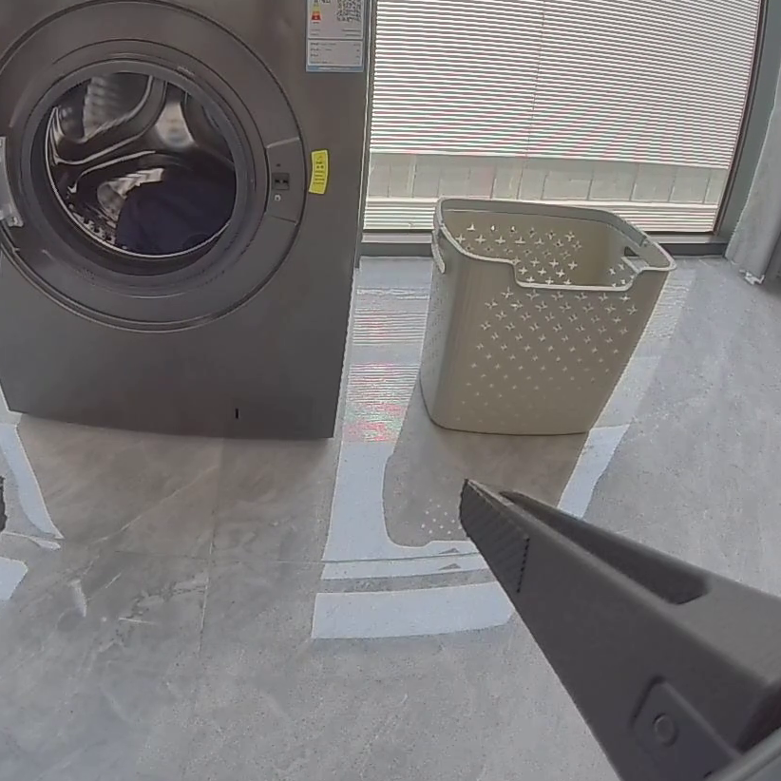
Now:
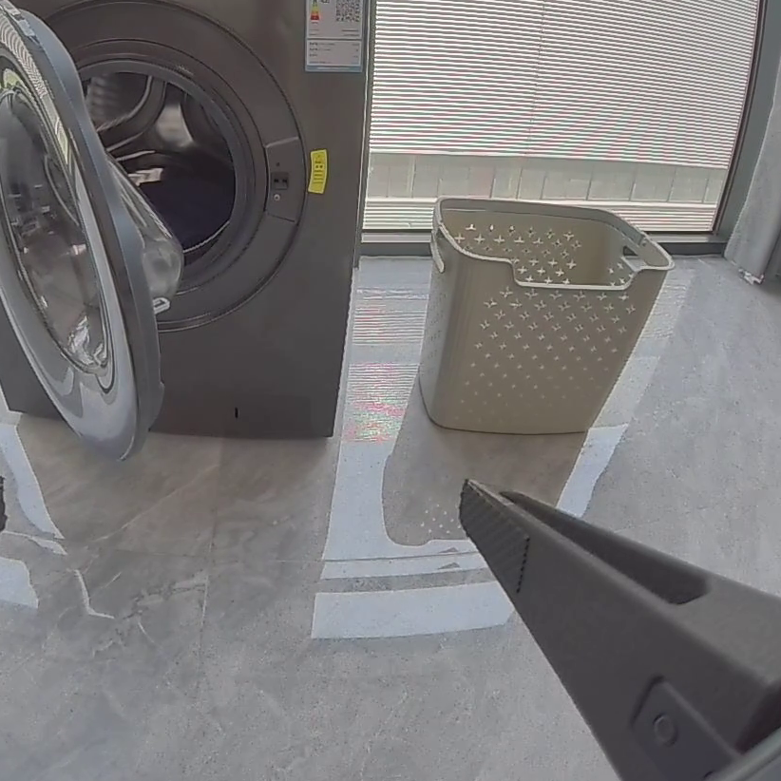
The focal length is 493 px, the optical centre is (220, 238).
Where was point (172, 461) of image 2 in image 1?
[172, 462]
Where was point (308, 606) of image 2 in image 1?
[308, 607]
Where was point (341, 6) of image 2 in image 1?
[342, 6]
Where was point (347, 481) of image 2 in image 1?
[347, 481]
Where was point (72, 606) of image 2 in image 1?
[72, 607]
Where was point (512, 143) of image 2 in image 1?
[513, 144]
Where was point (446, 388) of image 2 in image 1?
[447, 389]
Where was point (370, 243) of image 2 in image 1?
[370, 244]
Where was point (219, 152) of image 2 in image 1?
[220, 152]
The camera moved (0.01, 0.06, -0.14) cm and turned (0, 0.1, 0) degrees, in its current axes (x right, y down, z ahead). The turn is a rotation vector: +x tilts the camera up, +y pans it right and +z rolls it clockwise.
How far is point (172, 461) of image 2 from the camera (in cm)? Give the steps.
Same point in image 1: (172, 462)
Lens distortion: too large to triangulate
Depth ≈ 77.4 cm
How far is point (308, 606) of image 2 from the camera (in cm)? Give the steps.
Same point in image 1: (308, 607)
Lens distortion: too large to triangulate
Depth ≈ 53.6 cm
